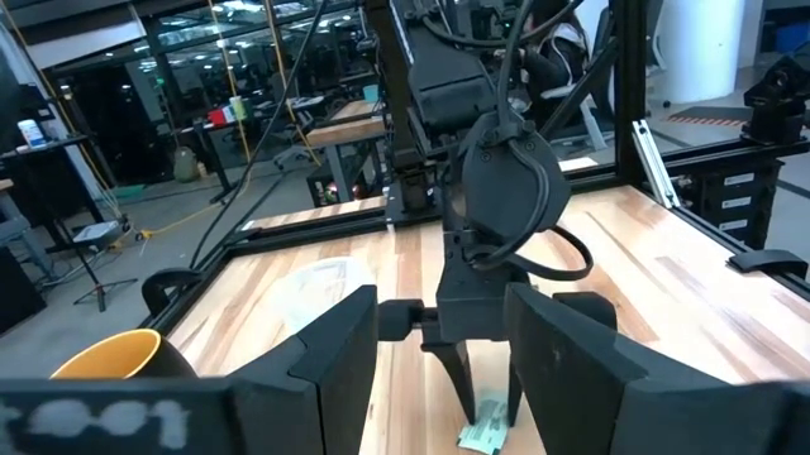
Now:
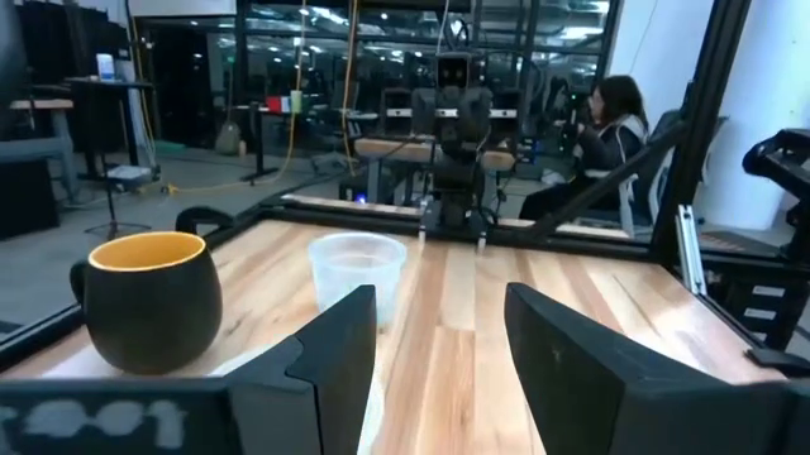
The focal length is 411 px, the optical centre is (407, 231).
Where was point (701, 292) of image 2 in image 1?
[674, 204]
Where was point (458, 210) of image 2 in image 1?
[419, 191]
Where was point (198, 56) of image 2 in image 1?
[126, 87]
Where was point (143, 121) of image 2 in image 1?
[92, 174]
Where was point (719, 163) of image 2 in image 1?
[669, 42]
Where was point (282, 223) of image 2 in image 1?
[251, 256]
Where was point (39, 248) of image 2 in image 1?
[35, 333]
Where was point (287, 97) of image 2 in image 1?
[228, 106]
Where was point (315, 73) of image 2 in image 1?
[250, 70]
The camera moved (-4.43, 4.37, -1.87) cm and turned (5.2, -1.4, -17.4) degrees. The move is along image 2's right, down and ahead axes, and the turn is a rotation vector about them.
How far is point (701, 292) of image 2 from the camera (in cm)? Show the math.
In image 1: (674, 204)
Lens distortion: small
Corrected for the turn = (674, 204) rotated by (-5.2, 1.4, 17.4) degrees = (680, 325)
Shift in y = 325 - 292 = 33 px
Pixels from centre = 325 - 231 = 94 px
Depth = (focal length × move down - pixels from centre × move ahead) / shift = (411 × 4.37 - 94 × (-1.87)) / 33 = (1796.07 - (-175.78)) / 33 = 1971.85 / 33 = 59.8 cm
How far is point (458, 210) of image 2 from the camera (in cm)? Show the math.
In image 1: (419, 191)
Lens distortion: small
Corrected for the turn = (419, 191) rotated by (-5.2, 1.4, 17.4) degrees = (435, 235)
Shift in y = 235 - 210 = 25 px
Pixels from centre = 235 - 231 = 4 px
Depth = (focal length × move down - pixels from centre × move ahead) / shift = (411 × 4.37 - 4 × (-1.87)) / 25 = (1796.07 - (-7.48)) / 25 = 1803.55 / 25 = 72.1 cm
